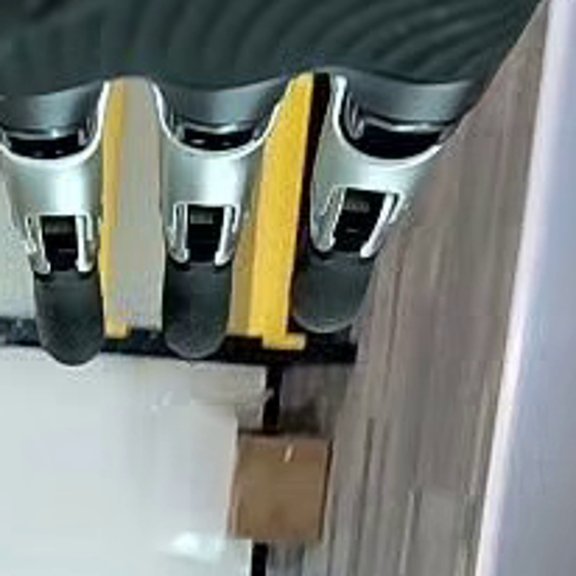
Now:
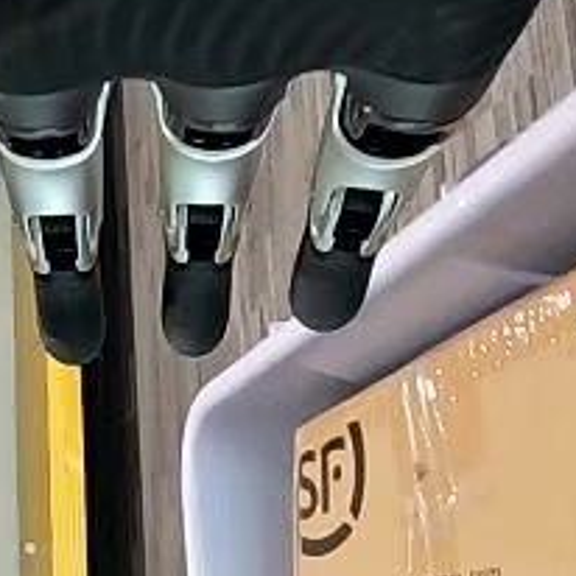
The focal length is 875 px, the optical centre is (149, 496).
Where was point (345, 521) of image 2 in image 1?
out of view
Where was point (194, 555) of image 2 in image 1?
out of view
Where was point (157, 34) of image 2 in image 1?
on the gripper
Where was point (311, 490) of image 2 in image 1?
out of view
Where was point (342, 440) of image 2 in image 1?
out of view
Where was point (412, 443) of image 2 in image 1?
out of view
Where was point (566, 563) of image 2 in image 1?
out of view
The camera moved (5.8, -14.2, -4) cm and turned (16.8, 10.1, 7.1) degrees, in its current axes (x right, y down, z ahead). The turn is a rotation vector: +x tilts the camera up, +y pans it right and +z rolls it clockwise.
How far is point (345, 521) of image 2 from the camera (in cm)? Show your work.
In image 1: out of view, so can't triangulate
Depth ~ 38.4 cm
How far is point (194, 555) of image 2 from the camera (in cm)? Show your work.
In image 1: out of view, so can't triangulate
Depth ~ 47.9 cm
